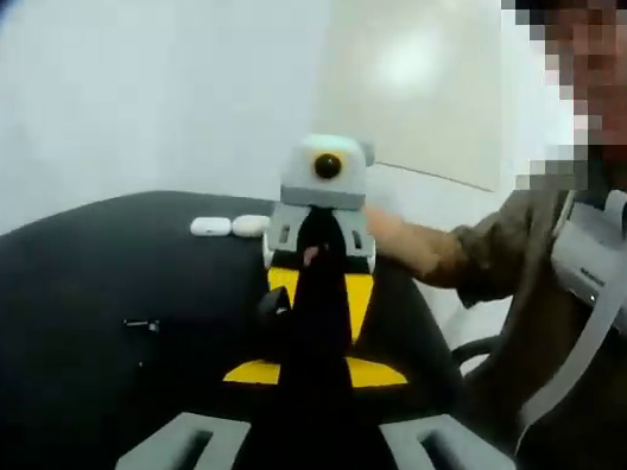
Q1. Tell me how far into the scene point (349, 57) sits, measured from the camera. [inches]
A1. 22.5 in or so.

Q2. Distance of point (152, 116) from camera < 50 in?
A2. yes

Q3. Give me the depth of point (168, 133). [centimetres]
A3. Its depth is about 67.3 cm.

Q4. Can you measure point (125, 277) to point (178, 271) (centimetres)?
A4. It's about 5.4 cm.

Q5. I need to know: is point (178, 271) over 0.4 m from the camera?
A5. no

